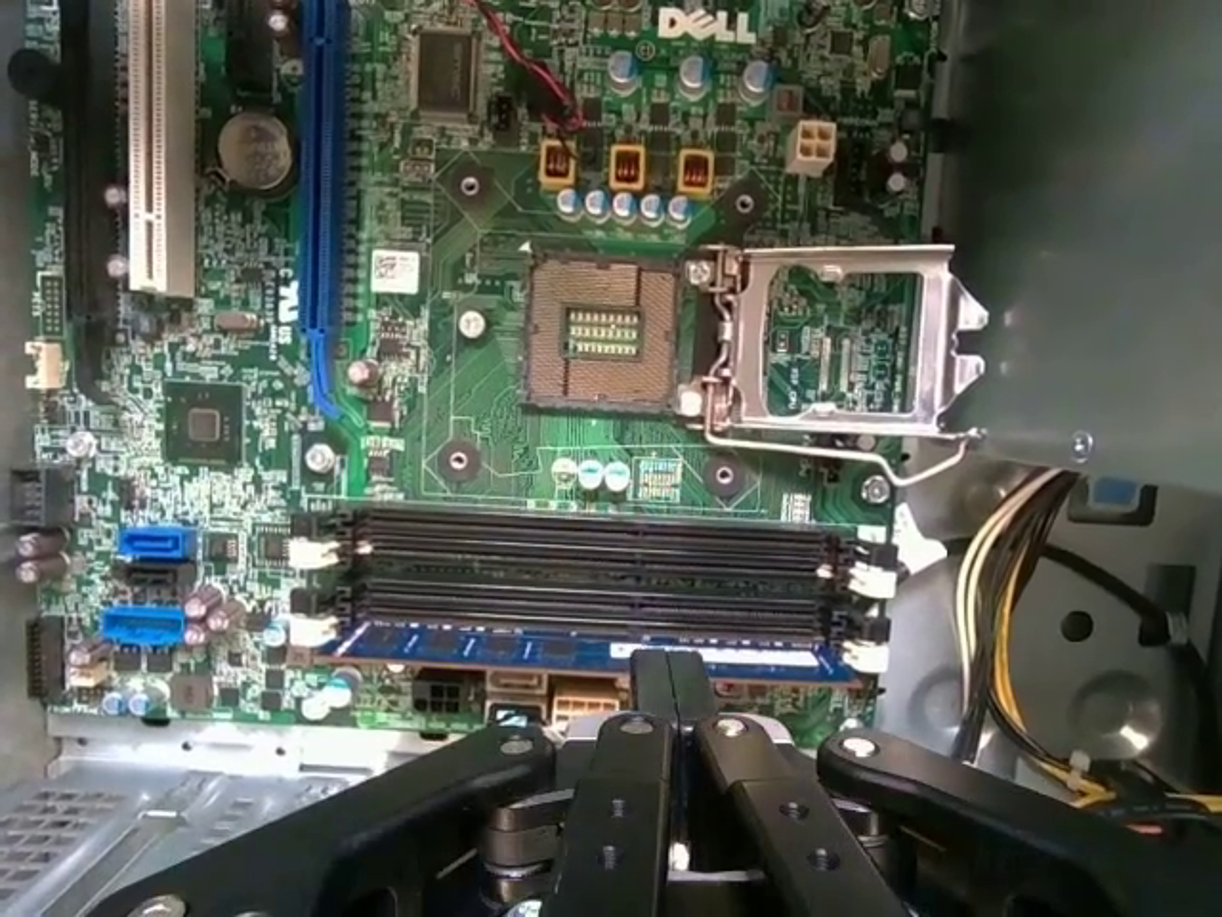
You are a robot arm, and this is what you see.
Before the grasp: does the open CPU socket fit within a 7 centimetres grip aperture? Yes or no?
Yes

Range to the open CPU socket? Round it.
About 21 centimetres

What's the straight distance from the ram at (476,654) over to the white end clips at (875,654)? Round it.
About 11 centimetres

Let me know the depth of the green motherboard. Round it.
About 21 centimetres

